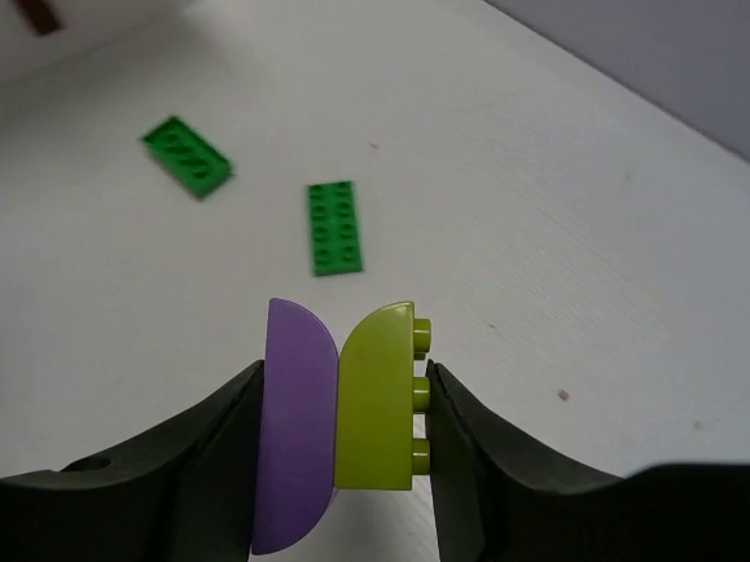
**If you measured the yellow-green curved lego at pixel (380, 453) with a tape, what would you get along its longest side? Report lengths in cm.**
4.4 centimetres.

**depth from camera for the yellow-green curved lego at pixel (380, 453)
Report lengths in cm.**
12.3 centimetres.

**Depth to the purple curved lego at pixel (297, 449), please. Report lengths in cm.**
12.4 centimetres.

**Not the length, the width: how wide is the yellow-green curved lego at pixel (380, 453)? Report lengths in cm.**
2.2 centimetres.

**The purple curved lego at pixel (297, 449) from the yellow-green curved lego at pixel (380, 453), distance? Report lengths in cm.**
2.0 centimetres.

